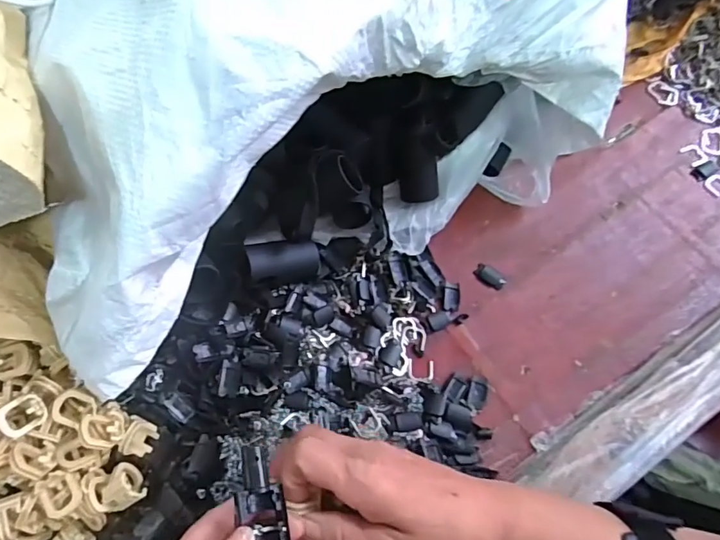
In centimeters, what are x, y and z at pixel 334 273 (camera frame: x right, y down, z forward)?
(-2.3, 0.3, 38.4)

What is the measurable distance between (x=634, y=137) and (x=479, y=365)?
0.27 metres

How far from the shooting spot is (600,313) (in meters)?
0.42

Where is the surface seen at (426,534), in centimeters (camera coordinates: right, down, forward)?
(3.1, 13.0, 24.5)

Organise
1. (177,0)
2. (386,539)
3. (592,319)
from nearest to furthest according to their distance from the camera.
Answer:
(177,0) → (386,539) → (592,319)

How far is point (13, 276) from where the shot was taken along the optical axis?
28.7cm

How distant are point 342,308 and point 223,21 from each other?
0.23 m

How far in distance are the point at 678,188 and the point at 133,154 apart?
18.17 inches

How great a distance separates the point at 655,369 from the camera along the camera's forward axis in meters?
0.39

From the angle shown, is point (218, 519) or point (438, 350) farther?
point (438, 350)

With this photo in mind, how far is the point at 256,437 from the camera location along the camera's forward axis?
323mm

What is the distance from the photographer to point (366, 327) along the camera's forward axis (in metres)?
0.38

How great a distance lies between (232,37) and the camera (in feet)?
0.66

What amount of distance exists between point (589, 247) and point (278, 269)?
0.27 metres

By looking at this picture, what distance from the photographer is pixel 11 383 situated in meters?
0.27

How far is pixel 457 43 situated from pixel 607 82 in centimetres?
11.3

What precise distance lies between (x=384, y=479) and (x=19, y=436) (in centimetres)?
21.8

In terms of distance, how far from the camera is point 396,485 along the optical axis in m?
0.25

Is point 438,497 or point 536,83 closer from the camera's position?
point 438,497

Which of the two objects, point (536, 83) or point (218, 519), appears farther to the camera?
point (536, 83)

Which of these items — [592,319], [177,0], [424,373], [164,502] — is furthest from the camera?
[592,319]

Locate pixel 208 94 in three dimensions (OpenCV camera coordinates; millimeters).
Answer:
(-68, -78, 201)

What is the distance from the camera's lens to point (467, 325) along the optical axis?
39.3cm
